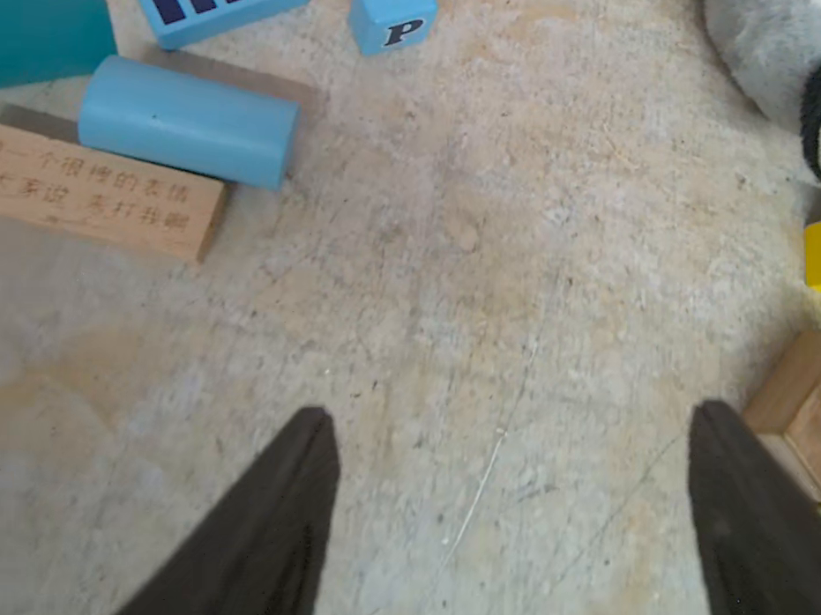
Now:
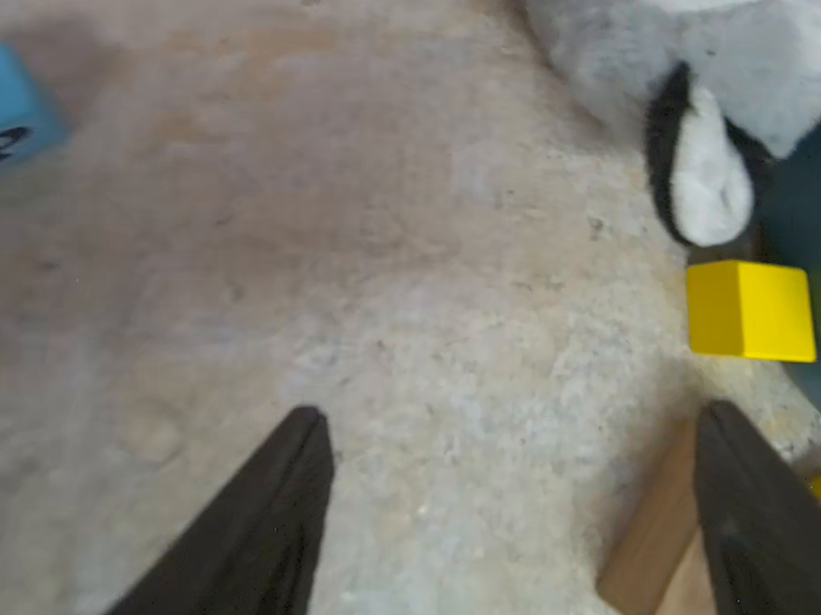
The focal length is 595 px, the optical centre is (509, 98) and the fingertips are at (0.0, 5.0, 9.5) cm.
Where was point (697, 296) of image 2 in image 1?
[811, 248]
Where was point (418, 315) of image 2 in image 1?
[621, 206]
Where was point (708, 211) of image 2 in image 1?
out of view
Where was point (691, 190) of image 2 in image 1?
out of view
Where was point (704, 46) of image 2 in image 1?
out of view
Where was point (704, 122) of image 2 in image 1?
out of view
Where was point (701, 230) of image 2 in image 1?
out of view
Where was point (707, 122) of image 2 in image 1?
out of view
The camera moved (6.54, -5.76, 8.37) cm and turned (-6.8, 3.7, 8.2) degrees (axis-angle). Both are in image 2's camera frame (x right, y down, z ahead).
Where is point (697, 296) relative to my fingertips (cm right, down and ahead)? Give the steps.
In image 1: (811, 248)
Lens distortion: small
Without the rotation = (811, 248) rotated by (6.8, -3.7, -8.2) degrees = (772, 132)
Parallax in y = 132 − 296 = -164 px
Pixels from centre = 132 − 98 = 34 px
Depth = (focal length × move down − pixels from centre × move ahead) ÷ parallax = (595 × (-5.76) − 34 × 8.37) ÷ (-164) = (-3427.2 − 284.58) ÷ (-164) = -3711.78 ÷ (-164) = 22.6 cm
Right of the camera ≈ 7.2 cm
Down from the camera ≈ 7.1 cm
From the fingertips = (right, down, depth) − fingertips = (7.2, 7.1, 22.6) − (0.0, 5.0, 9.5) = (7.2, 2.1, 13.1) cm
Between the fingers? no
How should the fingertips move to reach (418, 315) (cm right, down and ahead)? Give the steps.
In image 1: (621, 206)
Lens distortion: small
Without the rotation = (621, 206) rotated by (6.8, -3.7, -8.2) degrees = (589, 120)
Parallax in y = 120 − 315 = -195 px
Pixels from centre = 120 − 98 = 22 px
Depth = (focal length × move down − pixels from centre × move ahead) ÷ parallax = (595 × (-5.76) − 22 × 8.37) ÷ (-195) = (-3427.2 − 184.14) ÷ (-195) = -3611.34 ÷ (-195) = 18.5 cm
Right of the camera ≈ -2.8 cm
Down from the camera ≈ 6.4 cm
From the fingertips = (right, down, depth) − fingertips = (-2.8, 6.4, 18.5) − (0.0, 5.0, 9.5) = (-2.8, 1.4, 9.0) cm
Between the fingers? no
